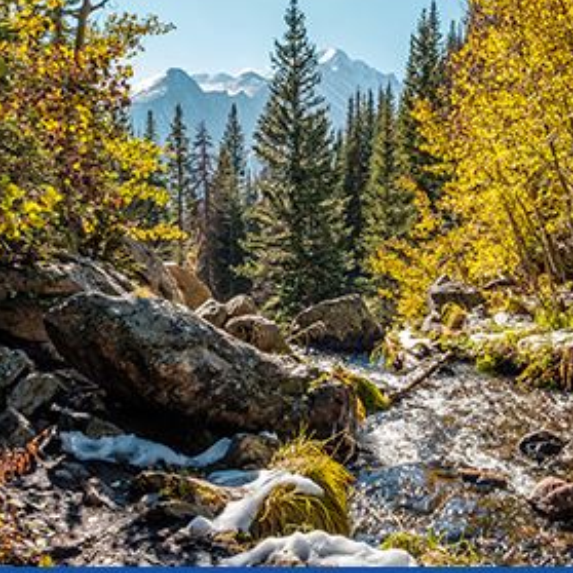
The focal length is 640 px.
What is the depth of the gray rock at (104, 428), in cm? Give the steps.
Endpoints: (87, 423), (123, 433)
Physical size ≈ 30.8 cm
Apparent size = √((123 - 87)² + (433 - 423)²) = 37 px
Distance = focal length · physical size / apparent size = 640 · 30.8 / 37 = 532.8 cm
